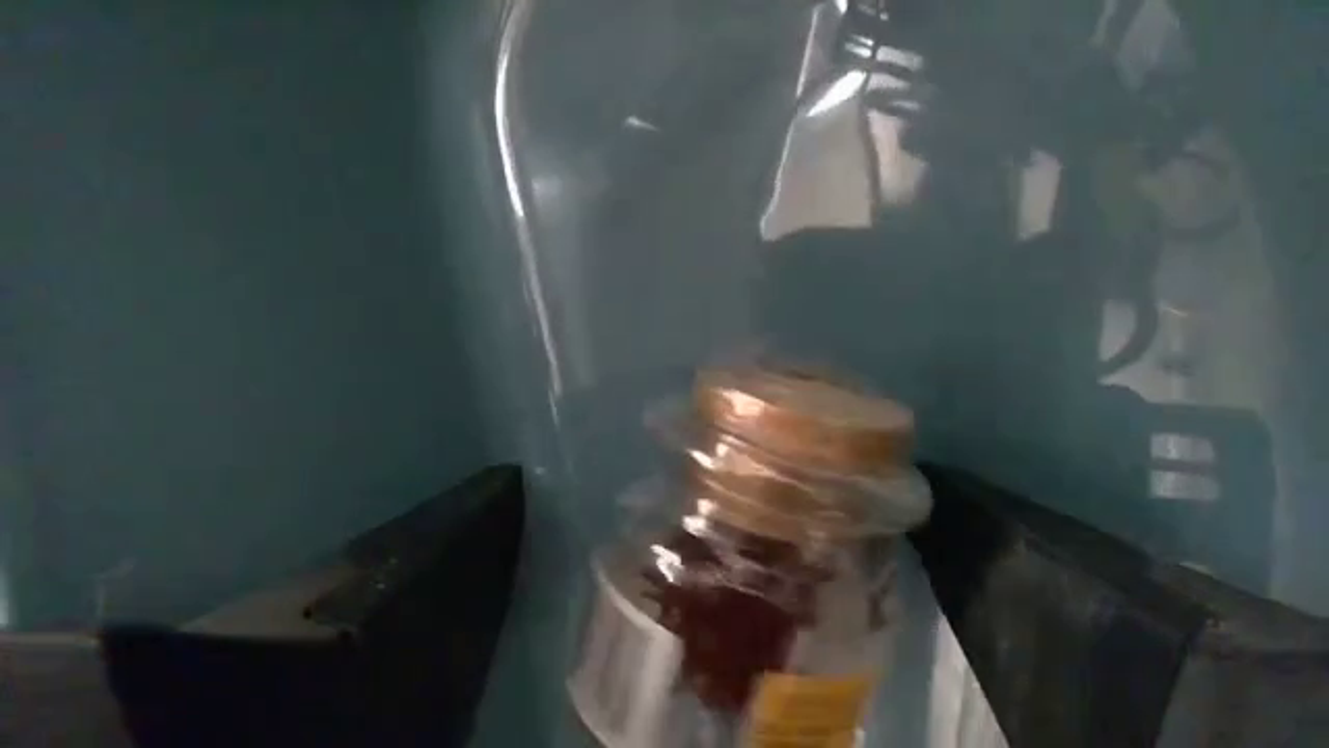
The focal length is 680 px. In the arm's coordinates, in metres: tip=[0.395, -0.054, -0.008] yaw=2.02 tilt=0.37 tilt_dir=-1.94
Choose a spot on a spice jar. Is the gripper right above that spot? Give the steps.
Spice jar: pixel (731, 657)
Spot straight below the gripper: (731, 497)
Offset right in the picture ≈ 0.005 m
Offset up in the picture ≈ -0.012 m
Picture right, in the arm's axes = (cos(yaw), sin(yaw)) = (cos(2.02), sin(2.02)) = (-0.434, 0.901)
Picture up, in the arm's axes = (-sin(yaw), cos(yaw)) = (-0.901, -0.434)
Move = offset right · picture right + offset up · picture up = 0.005 · (-0.434, 0.901) + (-0.012) · (-0.901, -0.434) = (0.009, 0.010) m
Target = tip + move = (0.395, -0.054) + (0.009, 0.010) = (0.404, -0.044) m
Distance to move = √(0.009² + 0.010²) = 0.013 m
Lined up (within 0.02 m)? 0.013 < 0.02, so yes
